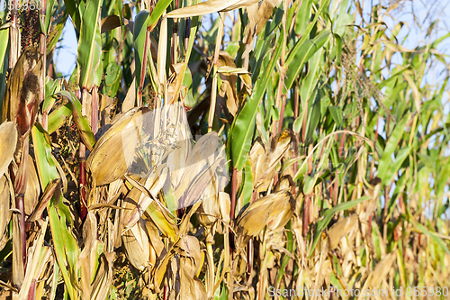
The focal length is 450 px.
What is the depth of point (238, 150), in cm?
134.2
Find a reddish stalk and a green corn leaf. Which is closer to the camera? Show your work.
Reddish stalk: pixel (22, 195), depth ≈ 106.2 cm
Green corn leaf: pixel (249, 115), depth ≈ 131.2 cm
Comparison: 106.2 < 131.2
Closer to the camera: reddish stalk
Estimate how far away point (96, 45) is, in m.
1.17
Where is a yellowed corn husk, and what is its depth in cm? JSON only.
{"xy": [114, 149], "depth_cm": 109.3}
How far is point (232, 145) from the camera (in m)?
1.34
